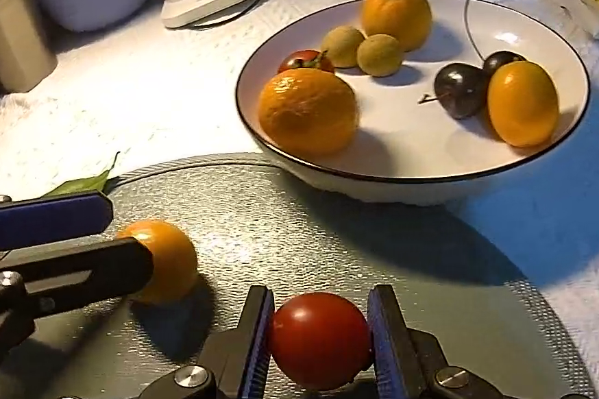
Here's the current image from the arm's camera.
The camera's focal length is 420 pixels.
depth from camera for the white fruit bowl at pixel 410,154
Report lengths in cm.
Estimated at 18.3 cm.

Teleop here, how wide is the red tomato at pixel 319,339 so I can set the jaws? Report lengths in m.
Approximately 0.026 m.

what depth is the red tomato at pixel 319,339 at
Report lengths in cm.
It's about 10.0 cm away.

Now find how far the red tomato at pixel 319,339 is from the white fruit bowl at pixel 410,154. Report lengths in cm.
I'd say 10.6 cm.

